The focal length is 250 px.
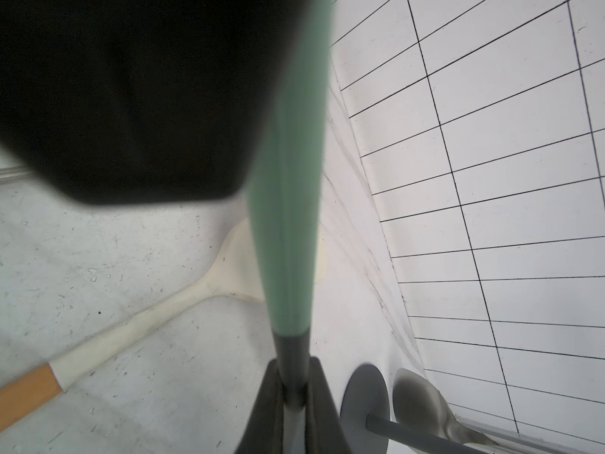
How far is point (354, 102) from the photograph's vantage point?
505 millimetres

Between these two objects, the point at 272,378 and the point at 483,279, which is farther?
the point at 483,279

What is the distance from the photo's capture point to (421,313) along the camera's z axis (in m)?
0.564

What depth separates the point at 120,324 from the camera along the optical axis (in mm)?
170

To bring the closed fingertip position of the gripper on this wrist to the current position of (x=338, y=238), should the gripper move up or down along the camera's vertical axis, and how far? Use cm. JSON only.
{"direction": "up", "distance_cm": 3.5}

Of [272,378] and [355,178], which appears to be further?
[355,178]

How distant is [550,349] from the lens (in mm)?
451

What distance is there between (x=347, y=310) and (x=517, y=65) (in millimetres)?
403

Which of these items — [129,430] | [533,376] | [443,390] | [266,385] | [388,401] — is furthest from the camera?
[443,390]

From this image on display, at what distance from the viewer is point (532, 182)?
0.397 metres

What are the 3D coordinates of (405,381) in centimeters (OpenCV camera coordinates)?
(15.6, 22.0, 39.6)

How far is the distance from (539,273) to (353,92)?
0.431 metres

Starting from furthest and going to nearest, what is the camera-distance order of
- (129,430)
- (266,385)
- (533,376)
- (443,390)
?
(443,390)
(533,376)
(129,430)
(266,385)

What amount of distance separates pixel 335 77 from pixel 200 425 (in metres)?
0.505

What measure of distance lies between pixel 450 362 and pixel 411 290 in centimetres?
16.7

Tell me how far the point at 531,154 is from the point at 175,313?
505 millimetres

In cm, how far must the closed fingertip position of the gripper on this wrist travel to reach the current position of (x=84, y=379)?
14.9

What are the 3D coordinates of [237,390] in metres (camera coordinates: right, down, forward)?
(-0.060, 0.138, 0.229)

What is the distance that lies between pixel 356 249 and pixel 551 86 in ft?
1.093

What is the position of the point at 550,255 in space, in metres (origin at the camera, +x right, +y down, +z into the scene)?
(0.386, 0.041, 0.411)

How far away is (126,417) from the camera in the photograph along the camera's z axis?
0.166 m

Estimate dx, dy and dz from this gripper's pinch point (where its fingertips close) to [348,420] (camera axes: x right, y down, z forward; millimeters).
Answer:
(63, 187, 242)

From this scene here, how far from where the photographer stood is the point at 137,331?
0.578ft

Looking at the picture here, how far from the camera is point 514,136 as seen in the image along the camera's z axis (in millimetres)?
392

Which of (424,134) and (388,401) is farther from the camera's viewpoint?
(424,134)

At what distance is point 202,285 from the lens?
0.215 meters

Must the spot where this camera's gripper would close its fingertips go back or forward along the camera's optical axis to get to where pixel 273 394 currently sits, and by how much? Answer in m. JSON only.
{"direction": "back", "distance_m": 0.022}
